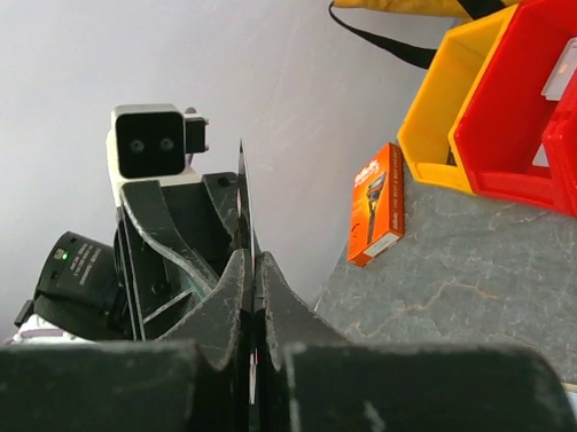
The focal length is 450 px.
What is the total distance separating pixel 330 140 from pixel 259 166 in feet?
0.43

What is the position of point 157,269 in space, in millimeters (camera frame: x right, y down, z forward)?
(-68, 28, 229)

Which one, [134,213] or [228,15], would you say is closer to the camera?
[134,213]

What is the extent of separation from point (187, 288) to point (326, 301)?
0.55m

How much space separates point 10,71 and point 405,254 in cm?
63.7

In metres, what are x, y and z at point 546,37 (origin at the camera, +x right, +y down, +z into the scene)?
(0.241, -0.167, 0.430)

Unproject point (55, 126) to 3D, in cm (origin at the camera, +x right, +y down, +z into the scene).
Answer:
(-36.8, -14.2, 68.4)

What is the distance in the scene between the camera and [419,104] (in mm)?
543

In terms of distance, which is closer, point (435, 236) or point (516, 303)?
point (516, 303)

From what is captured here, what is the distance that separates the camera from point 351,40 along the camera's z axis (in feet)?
2.49

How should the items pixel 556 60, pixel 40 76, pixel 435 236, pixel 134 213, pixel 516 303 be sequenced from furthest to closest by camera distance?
pixel 40 76
pixel 435 236
pixel 556 60
pixel 516 303
pixel 134 213

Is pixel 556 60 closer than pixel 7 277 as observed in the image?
Yes

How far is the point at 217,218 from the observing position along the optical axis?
0.23m

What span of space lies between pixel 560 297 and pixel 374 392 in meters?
0.39

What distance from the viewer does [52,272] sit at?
0.941ft

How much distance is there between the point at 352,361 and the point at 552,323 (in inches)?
15.16

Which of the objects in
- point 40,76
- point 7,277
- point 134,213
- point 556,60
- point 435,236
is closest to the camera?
point 134,213

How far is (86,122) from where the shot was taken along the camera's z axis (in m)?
0.69

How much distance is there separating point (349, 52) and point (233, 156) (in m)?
0.26

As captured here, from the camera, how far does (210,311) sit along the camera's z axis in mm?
95

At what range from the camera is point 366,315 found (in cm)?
60.3

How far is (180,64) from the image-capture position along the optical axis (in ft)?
2.33

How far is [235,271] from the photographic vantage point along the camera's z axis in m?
0.12
